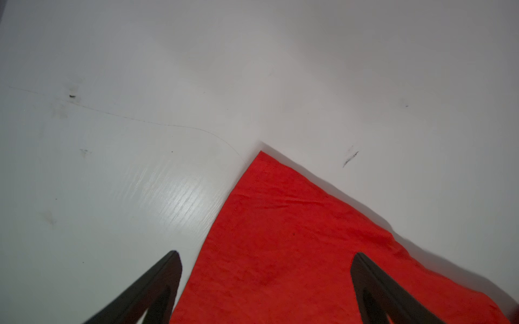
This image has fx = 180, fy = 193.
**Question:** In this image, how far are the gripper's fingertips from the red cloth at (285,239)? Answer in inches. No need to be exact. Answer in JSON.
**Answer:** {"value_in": 4}

